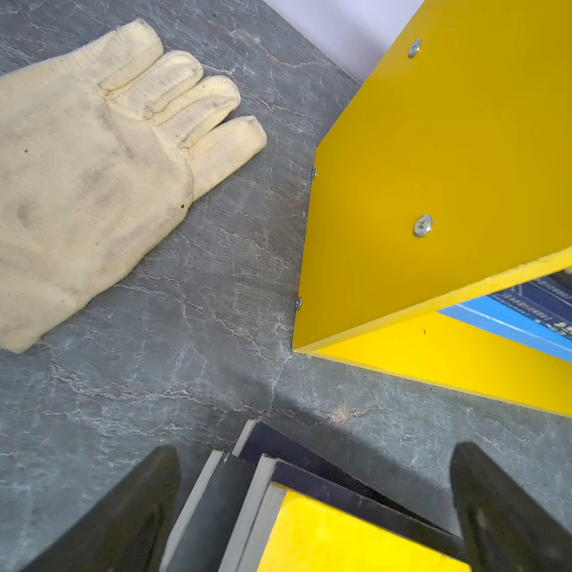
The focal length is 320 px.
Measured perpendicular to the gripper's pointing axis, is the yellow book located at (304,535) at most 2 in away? no
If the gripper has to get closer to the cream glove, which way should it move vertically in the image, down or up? up
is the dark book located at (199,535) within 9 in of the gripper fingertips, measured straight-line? yes
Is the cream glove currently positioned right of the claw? no
